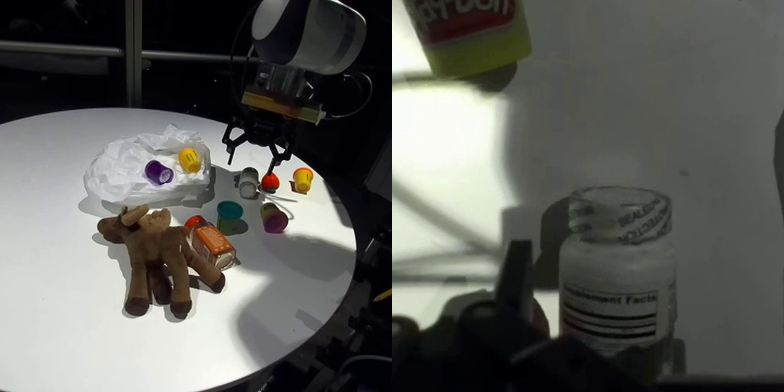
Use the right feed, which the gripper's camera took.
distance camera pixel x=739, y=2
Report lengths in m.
about 0.217 m
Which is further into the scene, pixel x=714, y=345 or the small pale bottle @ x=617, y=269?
pixel x=714, y=345
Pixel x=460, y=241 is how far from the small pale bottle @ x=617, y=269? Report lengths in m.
about 0.079 m
